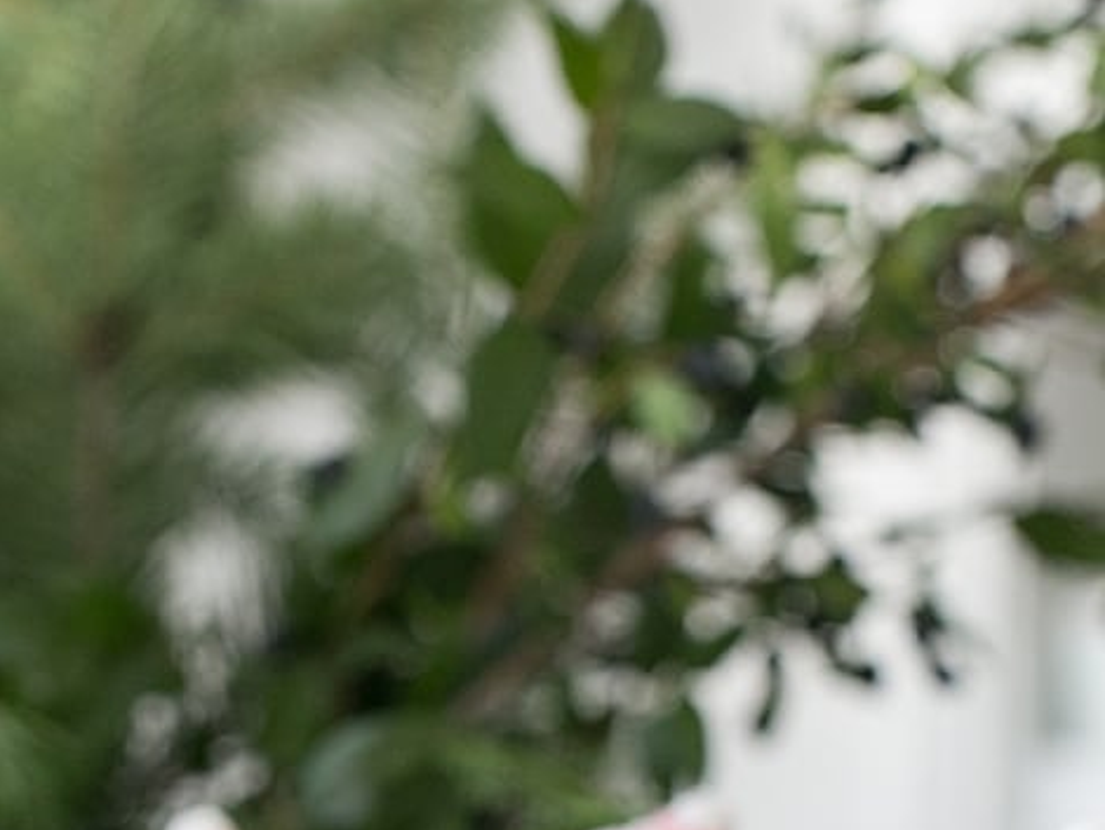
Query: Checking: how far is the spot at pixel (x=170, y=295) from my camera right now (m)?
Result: 0.904
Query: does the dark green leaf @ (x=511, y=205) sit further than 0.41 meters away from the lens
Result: yep
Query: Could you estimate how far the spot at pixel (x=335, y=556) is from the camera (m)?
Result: 0.863
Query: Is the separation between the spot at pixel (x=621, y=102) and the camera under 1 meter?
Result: yep
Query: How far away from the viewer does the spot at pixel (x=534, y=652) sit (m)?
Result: 0.871
